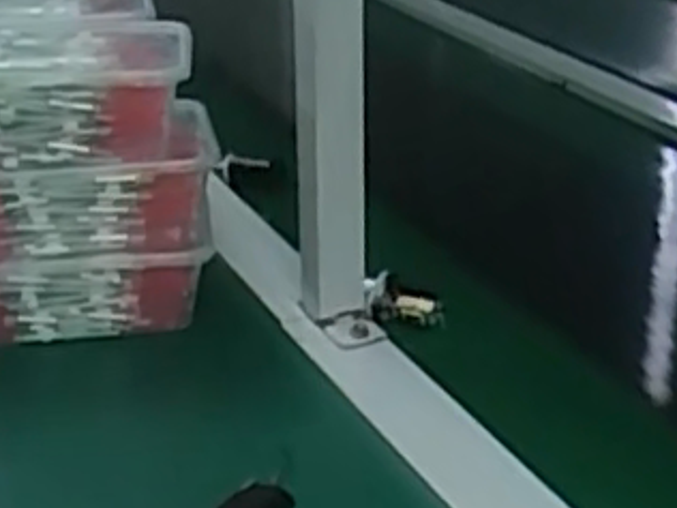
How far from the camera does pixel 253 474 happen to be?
575 mm

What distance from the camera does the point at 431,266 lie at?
782 mm

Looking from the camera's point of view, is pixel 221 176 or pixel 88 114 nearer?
pixel 88 114

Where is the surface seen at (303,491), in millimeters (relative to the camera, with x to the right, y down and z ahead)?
(-16, 110, 570)

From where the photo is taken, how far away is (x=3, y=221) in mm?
685

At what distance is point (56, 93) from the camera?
64.0cm

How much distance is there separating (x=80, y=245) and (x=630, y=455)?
35.9 centimetres

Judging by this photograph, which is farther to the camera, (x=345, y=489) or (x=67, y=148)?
(x=67, y=148)

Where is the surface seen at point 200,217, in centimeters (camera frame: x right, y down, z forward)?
(-8.1, -2.2, 73.3)

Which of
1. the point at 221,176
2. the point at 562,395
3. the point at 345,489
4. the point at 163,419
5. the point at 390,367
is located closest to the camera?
the point at 345,489

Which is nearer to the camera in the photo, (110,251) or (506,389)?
(110,251)

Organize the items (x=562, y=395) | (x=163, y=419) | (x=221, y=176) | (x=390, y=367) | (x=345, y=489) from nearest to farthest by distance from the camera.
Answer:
(x=345, y=489), (x=163, y=419), (x=390, y=367), (x=562, y=395), (x=221, y=176)

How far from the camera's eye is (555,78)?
3.894 ft

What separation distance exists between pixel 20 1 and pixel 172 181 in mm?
179

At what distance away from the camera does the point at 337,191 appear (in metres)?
0.737

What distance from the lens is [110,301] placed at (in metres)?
0.709

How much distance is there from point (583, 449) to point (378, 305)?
16.1 centimetres

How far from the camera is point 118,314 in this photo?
0.716 m

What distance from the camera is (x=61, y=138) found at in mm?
655

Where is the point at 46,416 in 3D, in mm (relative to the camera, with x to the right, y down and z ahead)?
(-152, 85, 654)

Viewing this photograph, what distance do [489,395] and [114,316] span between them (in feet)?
0.795

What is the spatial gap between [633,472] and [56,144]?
0.397 m

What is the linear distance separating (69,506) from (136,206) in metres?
0.187
